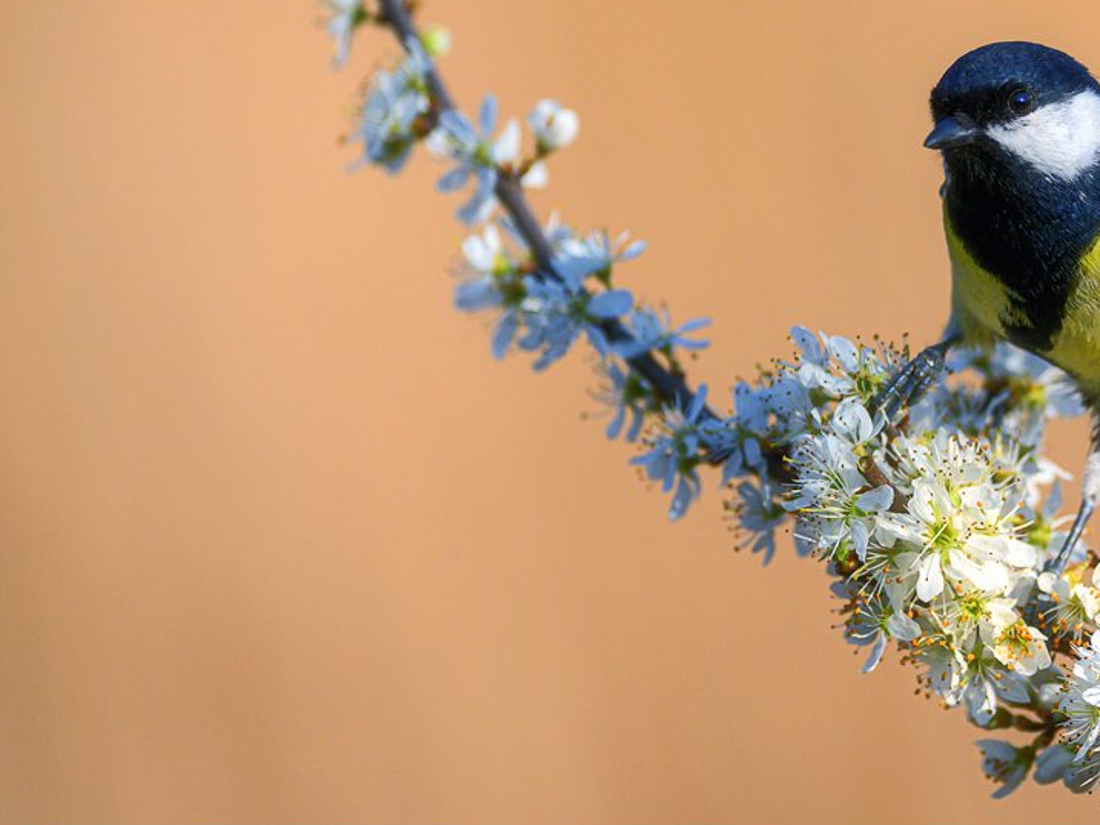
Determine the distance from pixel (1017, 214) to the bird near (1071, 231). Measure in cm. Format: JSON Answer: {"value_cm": 1.1}
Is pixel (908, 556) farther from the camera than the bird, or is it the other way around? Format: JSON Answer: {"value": "bird"}
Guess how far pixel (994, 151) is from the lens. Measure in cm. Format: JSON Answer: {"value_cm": 25.0}
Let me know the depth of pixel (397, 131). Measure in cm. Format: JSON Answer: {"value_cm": 25.7}
